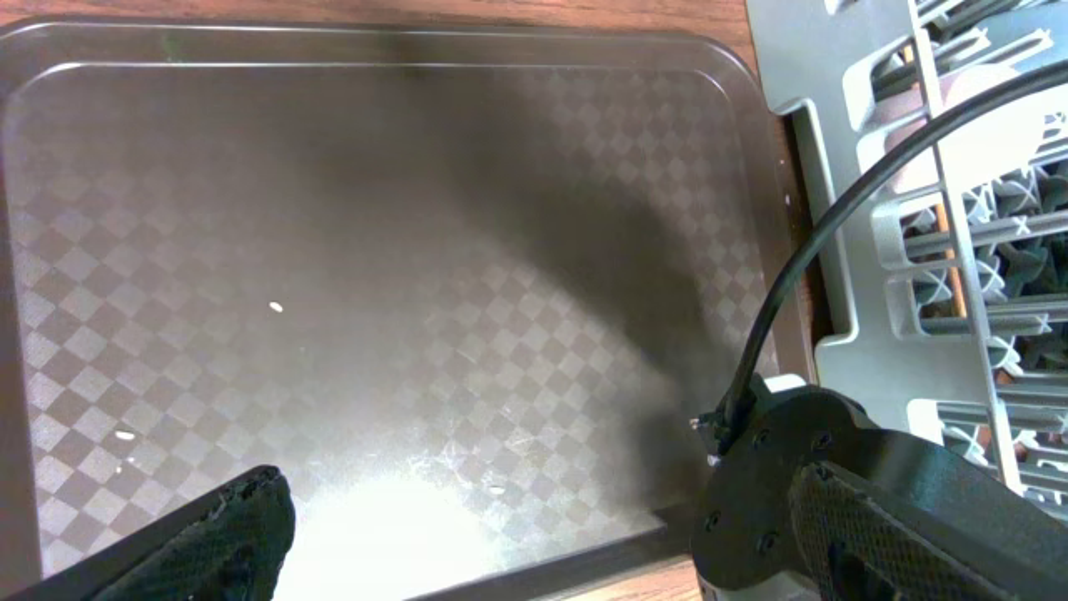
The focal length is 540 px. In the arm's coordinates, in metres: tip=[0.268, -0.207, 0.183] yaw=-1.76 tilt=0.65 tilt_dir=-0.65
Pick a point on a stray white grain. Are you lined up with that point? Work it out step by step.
Stray white grain: pixel (277, 306)
Where the gripper would land if lowered vertically: (415, 409)
Error right in the image ~ -0.066 m
Error up in the image ~ 0.049 m
Image right, in the arm's axes = (cos(yaw), sin(yaw)) = (cos(-1.76), sin(-1.76)) = (-0.188, -0.982)
Image up, in the arm's axes = (-sin(yaw), cos(yaw)) = (0.982, -0.188)
Move = error right * image right + error up * image up = -0.066 * (-0.188, -0.982) + 0.049 * (0.982, -0.188) = (0.061, 0.056) m
Target = tip + move = (0.268, -0.207) + (0.061, 0.056) = (0.329, -0.151) m
Length of the move = sqrt(0.061**2 + 0.056**2) = 0.083 m
Lined up (within 0.02 m)? 0.083 >= 0.02, so no
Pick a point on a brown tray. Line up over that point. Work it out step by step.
Brown tray: pixel (367, 251)
Where the gripper would land if lowered vertically: (415, 409)
Error right in the image ~ -0.026 m
Error up in the image ~ 0.078 m
Image right, in the arm's axes = (cos(yaw), sin(yaw)) = (cos(-1.76), sin(-1.76)) = (-0.188, -0.982)
Image up, in the arm's axes = (-sin(yaw), cos(yaw)) = (0.982, -0.188)
Move = error right * image right + error up * image up = -0.026 * (-0.188, -0.982) + 0.078 * (0.982, -0.188) = (0.081, 0.011) m
Target = tip + move = (0.268, -0.207) + (0.081, 0.011) = (0.349, -0.196) m
Length of the move = sqrt(0.081**2 + 0.011**2) = 0.082 m
Lined up before moving (within 0.02 m)? 0.082 >= 0.02, so no
